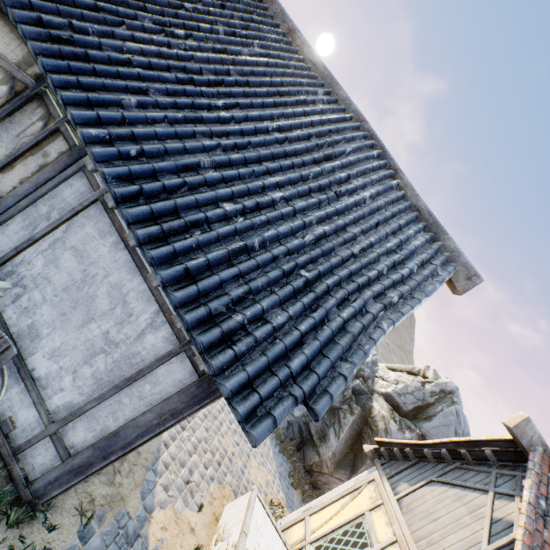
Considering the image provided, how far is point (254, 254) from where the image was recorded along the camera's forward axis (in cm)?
255

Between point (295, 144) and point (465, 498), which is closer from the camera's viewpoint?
point (295, 144)

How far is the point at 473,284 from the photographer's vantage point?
4.07 metres

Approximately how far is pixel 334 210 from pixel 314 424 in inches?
417

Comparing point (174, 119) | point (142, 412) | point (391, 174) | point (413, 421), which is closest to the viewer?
point (174, 119)

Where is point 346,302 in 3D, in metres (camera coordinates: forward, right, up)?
(2.87, 0.75, -0.29)

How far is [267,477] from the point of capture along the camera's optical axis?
26.5 ft

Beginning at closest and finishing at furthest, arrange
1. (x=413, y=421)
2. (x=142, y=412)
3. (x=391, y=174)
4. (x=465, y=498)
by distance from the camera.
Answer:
1. (x=142, y=412)
2. (x=391, y=174)
3. (x=465, y=498)
4. (x=413, y=421)

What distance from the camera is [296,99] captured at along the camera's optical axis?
12.7ft

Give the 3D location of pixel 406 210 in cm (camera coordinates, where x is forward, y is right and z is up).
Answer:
(416, 200, 97)

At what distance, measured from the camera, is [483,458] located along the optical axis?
5.26m

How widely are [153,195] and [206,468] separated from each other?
20.0 ft

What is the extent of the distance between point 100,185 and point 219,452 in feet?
21.1

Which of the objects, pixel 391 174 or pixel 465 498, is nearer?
pixel 391 174

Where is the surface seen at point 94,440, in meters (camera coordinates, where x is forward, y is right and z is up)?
(3.00, -1.98, -1.81)

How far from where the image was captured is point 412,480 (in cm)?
584

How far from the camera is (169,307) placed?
2.97 m

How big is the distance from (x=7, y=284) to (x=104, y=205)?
54.0 inches

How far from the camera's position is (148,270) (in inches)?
118

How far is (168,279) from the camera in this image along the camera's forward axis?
6.71 ft

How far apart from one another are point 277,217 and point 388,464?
22.9ft

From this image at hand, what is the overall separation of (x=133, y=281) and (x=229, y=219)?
137 centimetres
